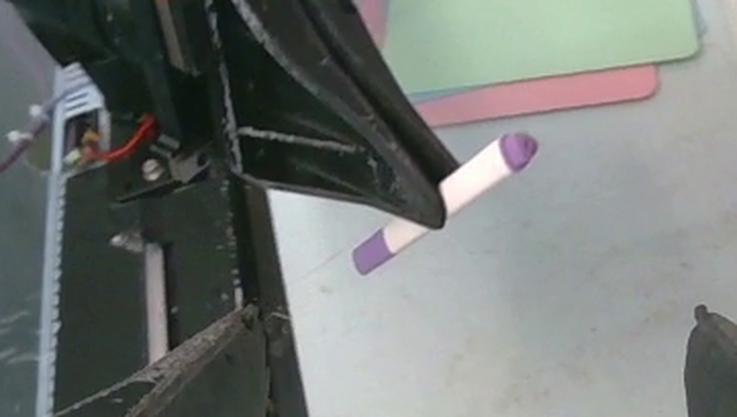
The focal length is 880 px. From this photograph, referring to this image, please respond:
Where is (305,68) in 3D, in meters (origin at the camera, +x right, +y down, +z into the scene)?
(-0.020, -0.046, 0.297)

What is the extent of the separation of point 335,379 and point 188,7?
0.839 ft

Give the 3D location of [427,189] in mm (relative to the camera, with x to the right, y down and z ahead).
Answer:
(21, -7, 311)

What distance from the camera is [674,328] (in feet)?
1.45

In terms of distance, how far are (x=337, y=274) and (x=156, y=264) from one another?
12.4 cm

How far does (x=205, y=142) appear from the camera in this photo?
0.34 m

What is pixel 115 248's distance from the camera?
1.961ft

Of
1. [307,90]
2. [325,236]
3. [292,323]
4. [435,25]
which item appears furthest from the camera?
[435,25]

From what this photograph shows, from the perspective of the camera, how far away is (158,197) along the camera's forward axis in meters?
0.62

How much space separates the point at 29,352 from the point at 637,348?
365 mm

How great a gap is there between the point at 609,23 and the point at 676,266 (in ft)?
0.66

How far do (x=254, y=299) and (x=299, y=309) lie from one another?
3.3 cm

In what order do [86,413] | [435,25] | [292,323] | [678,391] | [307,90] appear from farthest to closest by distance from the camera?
[435,25]
[292,323]
[678,391]
[307,90]
[86,413]

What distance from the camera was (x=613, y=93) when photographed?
55.4 cm

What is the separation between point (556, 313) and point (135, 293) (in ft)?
0.86

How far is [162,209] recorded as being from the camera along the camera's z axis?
0.61 m

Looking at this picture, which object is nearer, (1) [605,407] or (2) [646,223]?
(1) [605,407]

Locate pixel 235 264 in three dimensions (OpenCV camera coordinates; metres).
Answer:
(-0.081, 0.035, 0.562)

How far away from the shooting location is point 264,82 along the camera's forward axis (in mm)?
316

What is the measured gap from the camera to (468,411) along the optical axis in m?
0.45

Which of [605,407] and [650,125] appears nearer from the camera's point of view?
[605,407]

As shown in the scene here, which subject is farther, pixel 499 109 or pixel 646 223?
pixel 499 109

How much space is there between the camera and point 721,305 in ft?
1.45
